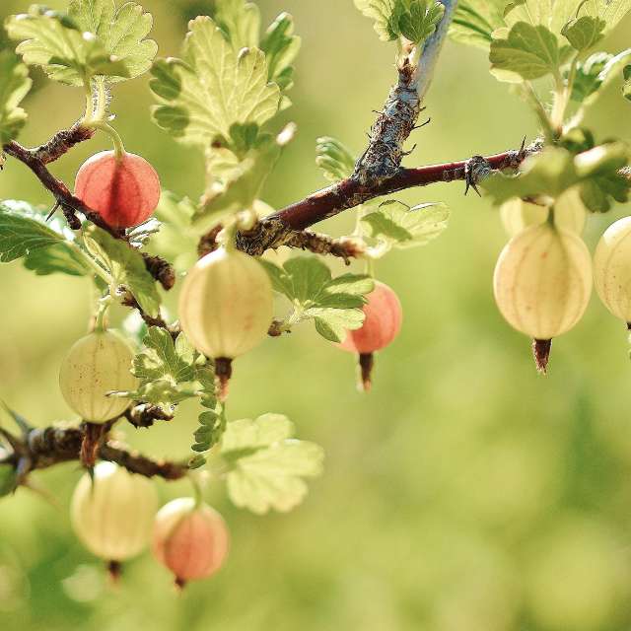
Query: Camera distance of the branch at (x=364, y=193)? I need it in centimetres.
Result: Looks like 25.6 cm.
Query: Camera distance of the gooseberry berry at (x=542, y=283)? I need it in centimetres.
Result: Looks like 23.7 cm.
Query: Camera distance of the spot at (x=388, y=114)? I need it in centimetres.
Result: Looks like 26.9 cm.
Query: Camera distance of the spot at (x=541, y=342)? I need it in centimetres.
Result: Looks like 24.5 cm.
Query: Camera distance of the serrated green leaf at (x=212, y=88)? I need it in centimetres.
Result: Looks like 23.9 cm.
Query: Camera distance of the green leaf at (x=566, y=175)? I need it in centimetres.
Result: Looks like 21.5 cm.
